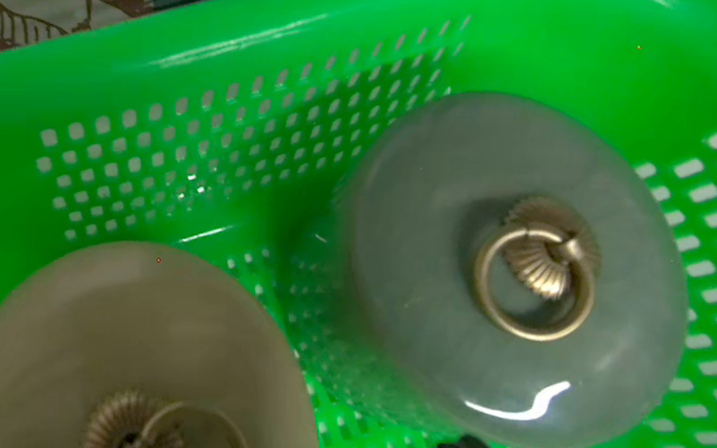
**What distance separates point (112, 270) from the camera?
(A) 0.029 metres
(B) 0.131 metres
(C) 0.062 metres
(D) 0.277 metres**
(B)

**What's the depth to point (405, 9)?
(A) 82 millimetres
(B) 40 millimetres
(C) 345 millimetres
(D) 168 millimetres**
(D)

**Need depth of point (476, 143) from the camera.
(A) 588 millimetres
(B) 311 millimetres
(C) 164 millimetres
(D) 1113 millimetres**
(C)

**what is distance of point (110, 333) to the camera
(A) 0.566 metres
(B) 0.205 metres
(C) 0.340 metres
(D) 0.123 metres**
(D)

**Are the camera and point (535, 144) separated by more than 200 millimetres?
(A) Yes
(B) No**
(B)

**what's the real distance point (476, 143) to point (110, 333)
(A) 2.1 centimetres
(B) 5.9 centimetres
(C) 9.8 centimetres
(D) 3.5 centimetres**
(C)

